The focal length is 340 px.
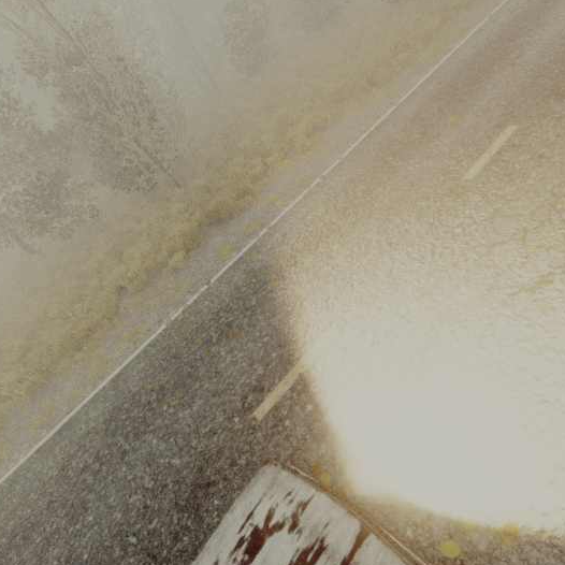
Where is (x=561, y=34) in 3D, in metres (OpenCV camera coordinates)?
(5.87, -5.21, 8.03)

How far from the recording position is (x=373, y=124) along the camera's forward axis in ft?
32.6

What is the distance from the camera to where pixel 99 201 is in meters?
20.0

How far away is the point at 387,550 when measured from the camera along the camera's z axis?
2.09 meters

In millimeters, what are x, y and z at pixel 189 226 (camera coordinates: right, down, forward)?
(-2731, -1623, 9985)

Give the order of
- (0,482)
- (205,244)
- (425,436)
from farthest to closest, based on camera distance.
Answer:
(205,244) → (0,482) → (425,436)

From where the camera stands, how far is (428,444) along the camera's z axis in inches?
129

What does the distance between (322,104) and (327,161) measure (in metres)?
4.14

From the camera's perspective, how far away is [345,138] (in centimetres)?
1023

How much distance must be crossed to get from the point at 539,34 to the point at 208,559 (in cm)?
1165

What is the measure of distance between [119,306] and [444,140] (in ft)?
28.1

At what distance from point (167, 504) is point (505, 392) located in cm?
389

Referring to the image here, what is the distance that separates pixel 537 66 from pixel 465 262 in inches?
223

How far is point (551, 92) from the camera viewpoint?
6588 millimetres

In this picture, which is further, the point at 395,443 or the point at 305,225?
the point at 305,225

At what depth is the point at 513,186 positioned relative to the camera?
529 cm

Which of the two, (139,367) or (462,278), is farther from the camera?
(139,367)

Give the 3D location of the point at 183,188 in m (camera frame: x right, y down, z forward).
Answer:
(-3.85, -3.59, 13.26)

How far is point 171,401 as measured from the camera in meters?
5.18

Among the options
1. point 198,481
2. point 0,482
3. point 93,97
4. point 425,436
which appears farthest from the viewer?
point 93,97

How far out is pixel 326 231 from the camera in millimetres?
6705

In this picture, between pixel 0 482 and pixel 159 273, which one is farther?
pixel 159 273

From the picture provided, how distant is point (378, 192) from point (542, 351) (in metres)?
4.16
